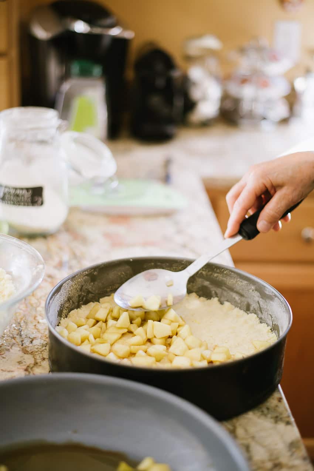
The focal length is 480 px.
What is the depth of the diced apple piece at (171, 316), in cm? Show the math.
Endpoints: (161, 319), (179, 319)
Real size ≈ 3.0 cm
Apparent size = 179 − 161 = 18 px
Distance from the camera = focal length × real size / apparent size = 480 × 3.0 / 18 = 80.0 cm
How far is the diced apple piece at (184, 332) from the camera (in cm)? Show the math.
Endpoints: (177, 336), (190, 328)
Real size ≈ 2.4 cm
Apparent size = √((190 − 177)² + (336 − 328)²) = 15 px
Distance from the camera = focal length × real size / apparent size = 480 × 2.4 / 15 = 76.8 cm
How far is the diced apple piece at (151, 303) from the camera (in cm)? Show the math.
Endpoints: (143, 303), (161, 303)
Real size ≈ 3.1 cm
Apparent size = 161 − 143 = 18 px
Distance from the camera = focal length × real size / apparent size = 480 × 3.1 / 18 = 82.7 cm
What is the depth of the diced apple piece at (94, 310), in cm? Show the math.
Endpoints: (97, 302), (88, 319)
Real size ≈ 3.2 cm
Apparent size = √((97 − 88)² + (319 − 302)²) = 19 px
Distance from the camera = focal length × real size / apparent size = 480 × 3.2 / 19 = 80.8 cm
